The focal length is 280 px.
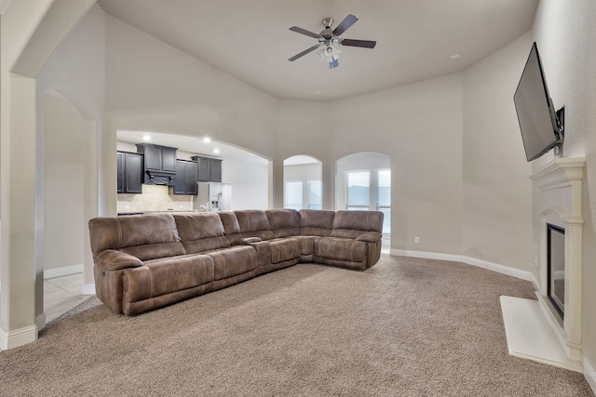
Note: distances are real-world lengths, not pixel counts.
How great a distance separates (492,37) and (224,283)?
503cm

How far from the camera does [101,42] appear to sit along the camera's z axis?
3541 mm

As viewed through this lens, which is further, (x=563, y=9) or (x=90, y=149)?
(x=90, y=149)

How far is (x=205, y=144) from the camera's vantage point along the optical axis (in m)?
7.29

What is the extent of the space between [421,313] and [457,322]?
316 millimetres

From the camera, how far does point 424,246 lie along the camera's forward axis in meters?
5.50

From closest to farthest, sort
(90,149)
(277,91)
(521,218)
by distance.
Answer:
1. (90,149)
2. (521,218)
3. (277,91)

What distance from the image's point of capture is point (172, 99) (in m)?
4.35

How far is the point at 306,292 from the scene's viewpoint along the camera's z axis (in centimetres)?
341

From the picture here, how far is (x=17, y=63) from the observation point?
7.11 feet

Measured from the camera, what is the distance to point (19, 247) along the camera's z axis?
2258 millimetres

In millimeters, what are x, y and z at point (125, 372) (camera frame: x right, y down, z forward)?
(-1124, 1133, 1828)

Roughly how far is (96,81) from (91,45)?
409 mm

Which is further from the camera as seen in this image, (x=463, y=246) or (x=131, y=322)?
(x=463, y=246)

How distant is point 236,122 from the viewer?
550 centimetres

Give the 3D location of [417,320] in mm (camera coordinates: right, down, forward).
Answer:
(1123, 1145, 2637)

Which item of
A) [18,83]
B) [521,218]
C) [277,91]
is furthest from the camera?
[277,91]

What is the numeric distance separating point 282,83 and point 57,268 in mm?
4989

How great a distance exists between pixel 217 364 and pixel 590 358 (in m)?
2.41

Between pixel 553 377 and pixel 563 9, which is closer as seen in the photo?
pixel 553 377

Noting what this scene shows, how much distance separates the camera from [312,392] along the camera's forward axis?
1625mm

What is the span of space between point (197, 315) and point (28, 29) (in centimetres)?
267

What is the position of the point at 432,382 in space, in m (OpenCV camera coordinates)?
(0.83, 1.14, 1.73)
